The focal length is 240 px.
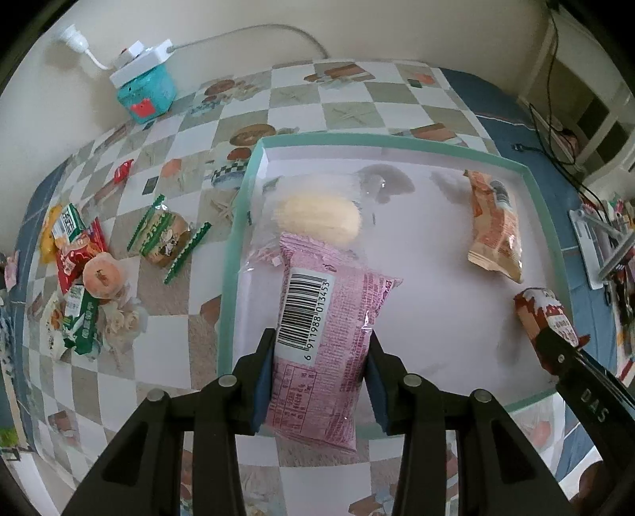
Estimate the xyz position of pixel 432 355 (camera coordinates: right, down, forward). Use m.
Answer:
(0.084, 0.060, 0.155)

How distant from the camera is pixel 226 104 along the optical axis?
0.871 ft

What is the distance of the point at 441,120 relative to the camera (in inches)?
9.16

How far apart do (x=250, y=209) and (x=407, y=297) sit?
0.445 feet

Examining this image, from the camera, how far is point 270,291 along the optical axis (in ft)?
0.578

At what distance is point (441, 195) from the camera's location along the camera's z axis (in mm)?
196

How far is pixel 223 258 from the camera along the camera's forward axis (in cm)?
19.0

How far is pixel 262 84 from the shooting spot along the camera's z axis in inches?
10.87

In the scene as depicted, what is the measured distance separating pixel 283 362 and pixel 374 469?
0.128 metres

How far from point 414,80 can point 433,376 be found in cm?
39.6

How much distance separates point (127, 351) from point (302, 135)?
25.5 cm

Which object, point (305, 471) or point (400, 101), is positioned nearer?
point (305, 471)

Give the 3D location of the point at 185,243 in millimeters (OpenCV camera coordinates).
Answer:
(-112, -25, 186)

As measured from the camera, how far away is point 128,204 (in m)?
0.221

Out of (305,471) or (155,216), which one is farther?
(155,216)

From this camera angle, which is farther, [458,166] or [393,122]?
[393,122]

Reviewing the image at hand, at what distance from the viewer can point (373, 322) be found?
9.8cm

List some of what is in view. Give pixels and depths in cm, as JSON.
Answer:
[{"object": "shallow tray", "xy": [239, 222], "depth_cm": 16.9}, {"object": "crinkly pink packet", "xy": [330, 318], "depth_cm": 9.5}]
